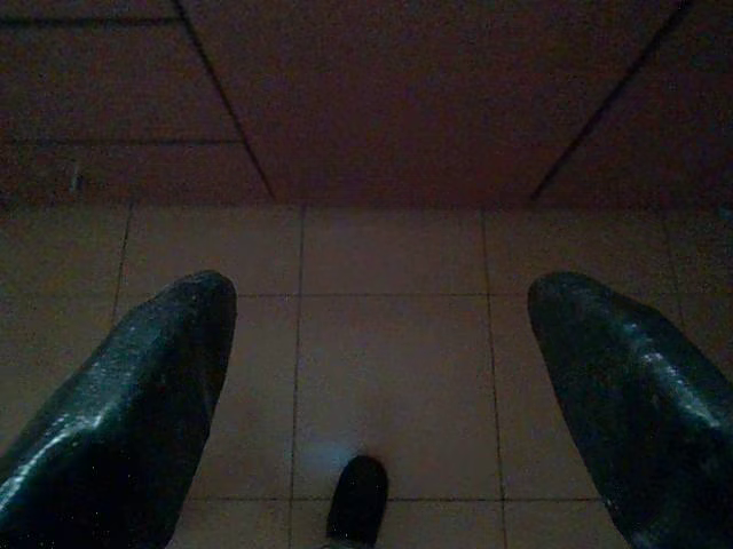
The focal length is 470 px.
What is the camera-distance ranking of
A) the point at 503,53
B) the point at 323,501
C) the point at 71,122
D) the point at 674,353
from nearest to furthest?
the point at 674,353, the point at 503,53, the point at 71,122, the point at 323,501

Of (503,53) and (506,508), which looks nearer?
(503,53)

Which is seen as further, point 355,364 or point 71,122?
point 355,364

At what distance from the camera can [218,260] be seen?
74.6 centimetres

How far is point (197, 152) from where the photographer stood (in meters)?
0.571

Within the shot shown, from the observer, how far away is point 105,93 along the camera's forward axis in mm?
464

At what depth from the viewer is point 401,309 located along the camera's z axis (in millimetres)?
710

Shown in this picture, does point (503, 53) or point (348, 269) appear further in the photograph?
point (348, 269)

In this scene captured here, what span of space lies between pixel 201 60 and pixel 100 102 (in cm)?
14.5

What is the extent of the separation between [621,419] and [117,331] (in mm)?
76

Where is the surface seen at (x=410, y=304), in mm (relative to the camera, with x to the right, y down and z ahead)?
(67, 55, 712)

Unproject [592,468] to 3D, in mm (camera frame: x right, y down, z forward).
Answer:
(37, 33, 77)

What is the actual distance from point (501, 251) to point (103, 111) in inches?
22.36

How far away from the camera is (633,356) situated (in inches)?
2.58

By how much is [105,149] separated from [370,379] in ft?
1.528

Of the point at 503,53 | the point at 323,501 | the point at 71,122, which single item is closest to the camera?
the point at 503,53

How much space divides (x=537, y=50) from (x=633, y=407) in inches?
15.32

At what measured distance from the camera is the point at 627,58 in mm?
385

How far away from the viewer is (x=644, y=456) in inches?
2.50

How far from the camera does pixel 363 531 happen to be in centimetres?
61.5

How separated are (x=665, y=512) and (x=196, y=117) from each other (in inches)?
20.75

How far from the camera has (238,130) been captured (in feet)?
1.709

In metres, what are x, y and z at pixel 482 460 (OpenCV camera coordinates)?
(0.163, 0.270, 0.651)
